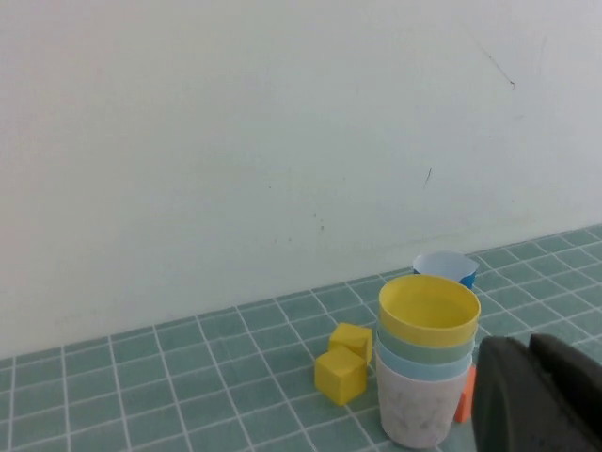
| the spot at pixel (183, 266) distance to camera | 658 millimeters |
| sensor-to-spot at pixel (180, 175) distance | 613 millimeters |
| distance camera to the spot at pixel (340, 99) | 648 millimeters |
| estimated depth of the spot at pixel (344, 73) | 638 millimeters |
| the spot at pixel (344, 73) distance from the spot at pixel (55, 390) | 446 millimeters |
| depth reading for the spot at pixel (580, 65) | 759 millimeters |
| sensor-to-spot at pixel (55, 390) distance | 569 millimeters |
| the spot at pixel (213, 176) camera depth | 628 millimeters |
